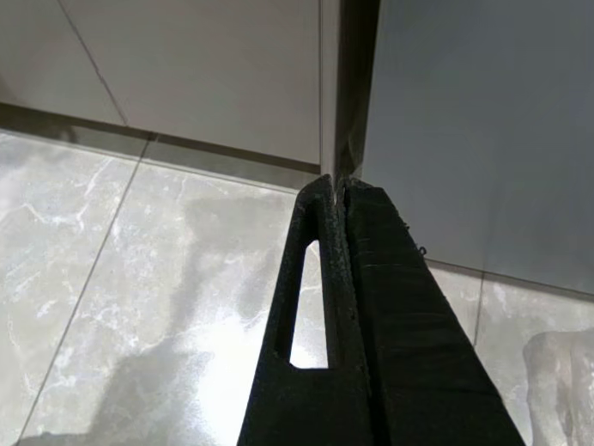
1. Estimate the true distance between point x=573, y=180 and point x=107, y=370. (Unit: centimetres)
68.5 cm
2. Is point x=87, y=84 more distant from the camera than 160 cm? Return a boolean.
False
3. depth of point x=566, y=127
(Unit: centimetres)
50.6 cm
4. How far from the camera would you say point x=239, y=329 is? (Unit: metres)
0.858 m
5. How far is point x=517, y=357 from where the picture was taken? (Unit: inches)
34.6 in
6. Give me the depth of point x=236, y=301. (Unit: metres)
0.876 m
